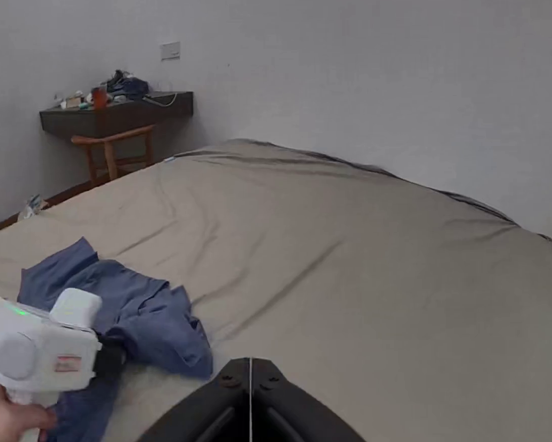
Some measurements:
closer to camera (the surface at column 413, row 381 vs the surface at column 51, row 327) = surface at column 51, row 327
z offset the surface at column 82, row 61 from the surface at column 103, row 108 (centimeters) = 45
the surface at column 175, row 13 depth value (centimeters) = 128
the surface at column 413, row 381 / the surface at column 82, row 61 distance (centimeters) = 235
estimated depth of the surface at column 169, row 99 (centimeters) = 132
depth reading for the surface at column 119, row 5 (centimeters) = 143
